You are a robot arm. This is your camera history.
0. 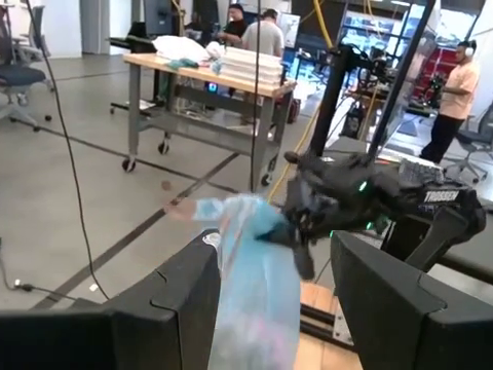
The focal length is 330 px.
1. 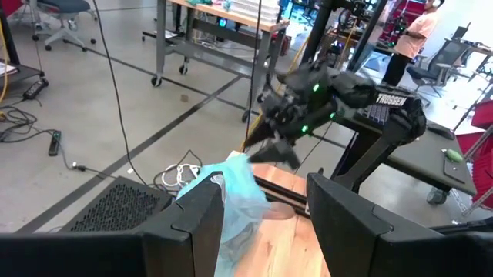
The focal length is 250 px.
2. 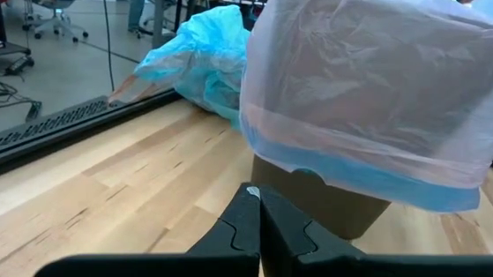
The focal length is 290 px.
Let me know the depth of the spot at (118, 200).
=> 1.0 feet
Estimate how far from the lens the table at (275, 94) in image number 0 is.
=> 7.6 feet
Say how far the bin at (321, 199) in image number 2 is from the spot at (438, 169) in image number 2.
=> 0.3 feet
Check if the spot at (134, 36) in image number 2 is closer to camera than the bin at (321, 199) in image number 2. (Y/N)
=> N
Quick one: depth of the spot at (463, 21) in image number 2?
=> 0.7 feet
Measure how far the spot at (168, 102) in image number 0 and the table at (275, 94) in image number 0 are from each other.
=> 5.1 feet
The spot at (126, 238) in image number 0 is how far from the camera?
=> 7.3 feet
